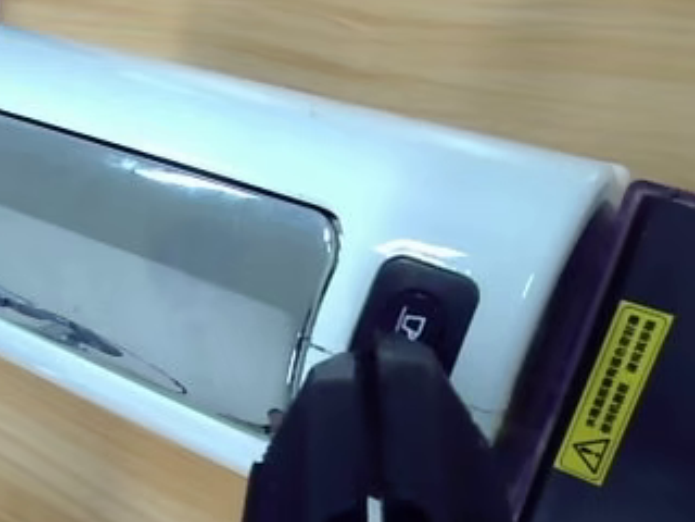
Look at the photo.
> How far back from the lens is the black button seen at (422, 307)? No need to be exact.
~12 cm.
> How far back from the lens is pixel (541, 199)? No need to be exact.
~12 cm.
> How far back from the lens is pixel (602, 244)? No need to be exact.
~15 cm.
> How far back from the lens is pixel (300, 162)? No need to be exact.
~14 cm.
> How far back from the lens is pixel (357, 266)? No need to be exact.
~12 cm.
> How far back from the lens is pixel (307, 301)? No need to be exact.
~13 cm.
